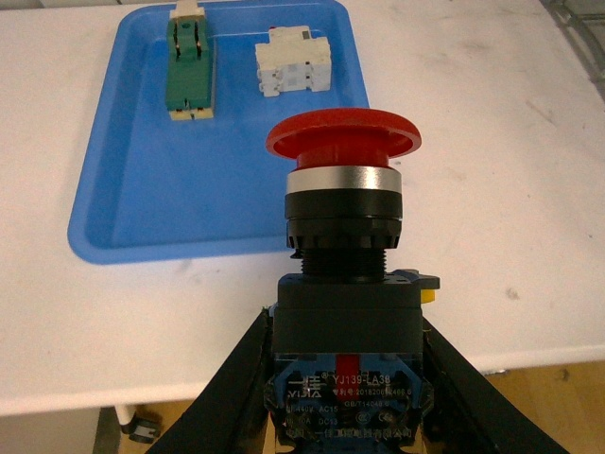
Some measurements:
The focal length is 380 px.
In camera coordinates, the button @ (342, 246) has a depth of 8 centimeters.
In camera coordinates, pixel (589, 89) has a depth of 41 centimeters.
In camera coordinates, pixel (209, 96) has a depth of 37 centimeters.
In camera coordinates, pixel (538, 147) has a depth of 37 centimeters.
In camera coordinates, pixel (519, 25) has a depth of 46 centimeters.
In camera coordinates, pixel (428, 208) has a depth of 34 centimeters.
